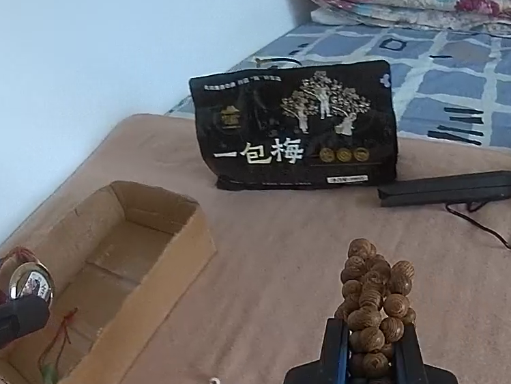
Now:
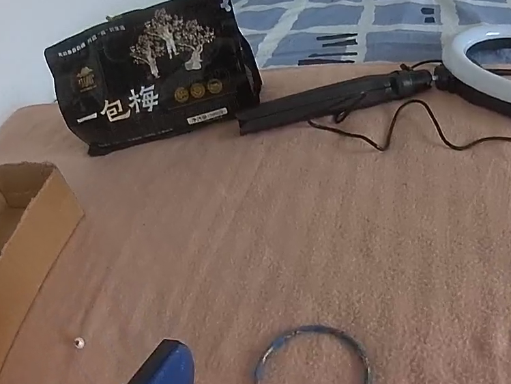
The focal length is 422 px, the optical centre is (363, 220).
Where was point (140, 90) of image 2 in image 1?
[284, 141]
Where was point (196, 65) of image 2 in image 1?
[347, 131]
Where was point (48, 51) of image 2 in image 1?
[193, 81]
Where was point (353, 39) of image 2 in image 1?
[479, 117]
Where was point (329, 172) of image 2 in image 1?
[463, 262]
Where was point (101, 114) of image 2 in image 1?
[240, 154]
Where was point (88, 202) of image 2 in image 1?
[219, 239]
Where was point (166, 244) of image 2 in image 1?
[307, 304]
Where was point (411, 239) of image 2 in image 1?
out of view
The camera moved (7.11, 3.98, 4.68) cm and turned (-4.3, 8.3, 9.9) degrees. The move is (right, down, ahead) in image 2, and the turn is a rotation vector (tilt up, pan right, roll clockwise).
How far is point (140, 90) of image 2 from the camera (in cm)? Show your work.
Match in image 1: (284, 141)
Lens distortion: too large to triangulate
Depth ~ 40.2 cm
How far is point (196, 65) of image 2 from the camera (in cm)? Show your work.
Match in image 1: (347, 131)
Lens distortion: too large to triangulate
Depth ~ 39.5 cm
